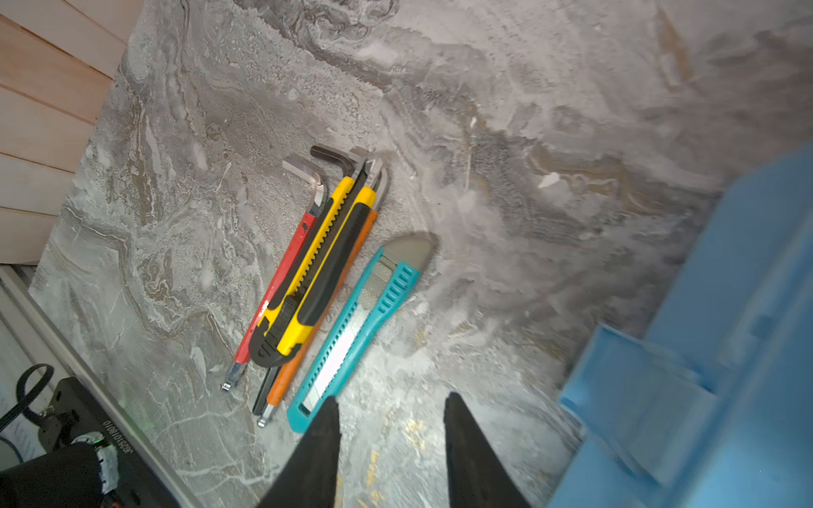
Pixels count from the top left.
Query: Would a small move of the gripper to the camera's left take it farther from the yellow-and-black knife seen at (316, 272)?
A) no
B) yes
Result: A)
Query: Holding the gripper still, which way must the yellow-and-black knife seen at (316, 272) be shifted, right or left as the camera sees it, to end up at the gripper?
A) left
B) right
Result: B)
